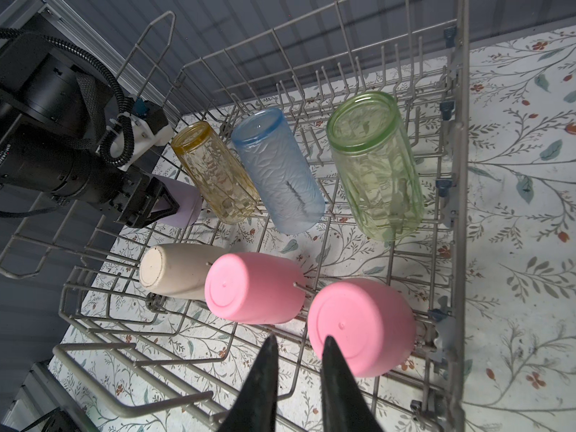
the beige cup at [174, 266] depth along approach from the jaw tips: 17.2cm
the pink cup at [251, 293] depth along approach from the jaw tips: 10.8cm
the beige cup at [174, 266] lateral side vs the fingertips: left
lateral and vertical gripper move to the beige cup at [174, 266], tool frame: 15.7cm left and 9.9cm down
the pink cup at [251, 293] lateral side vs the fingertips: left
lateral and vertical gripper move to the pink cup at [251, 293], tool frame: 4.9cm left and 7.7cm down
